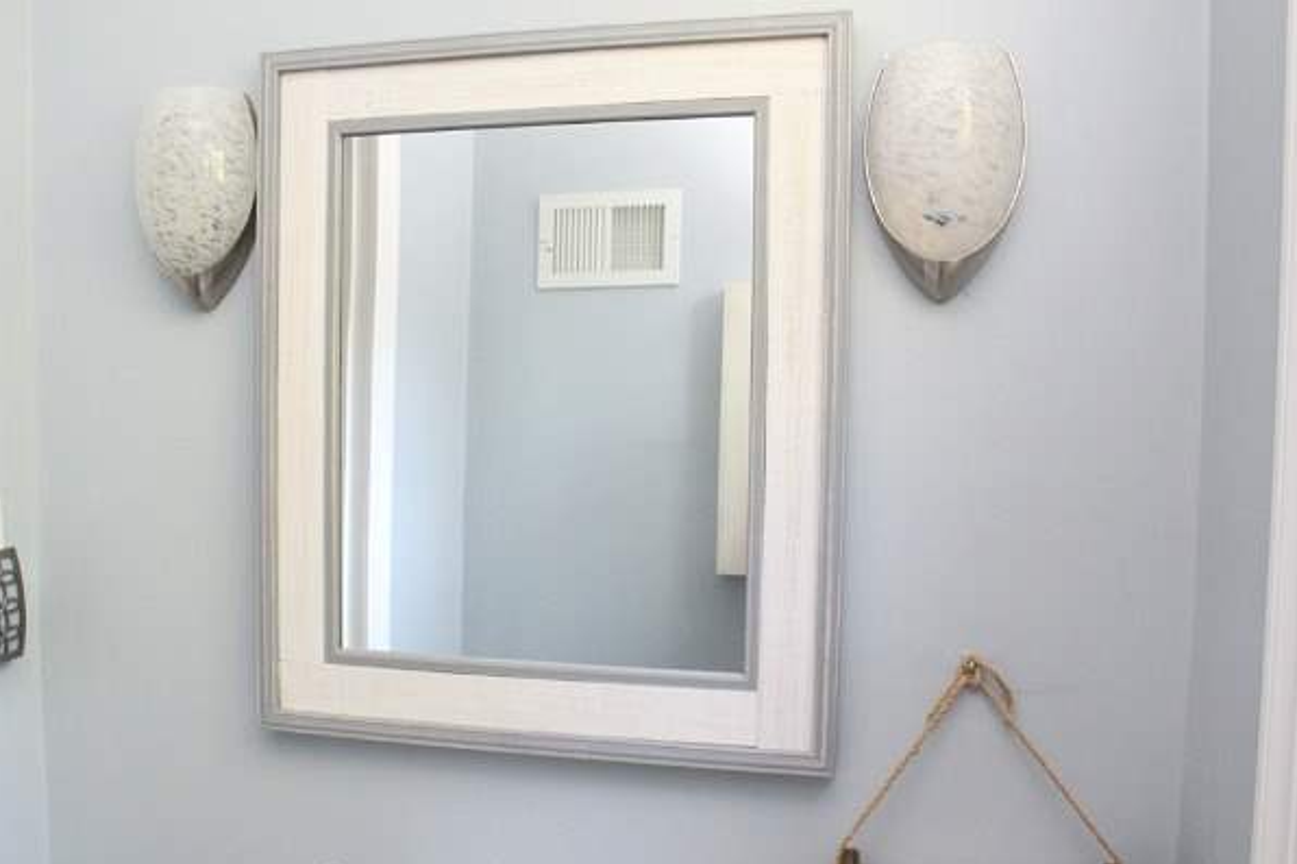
Tell me if the mirror glass would slide into a 20 cm opening without touching the sides.
No
Tell me if the white framed mirror is wider than 130 cm.
No
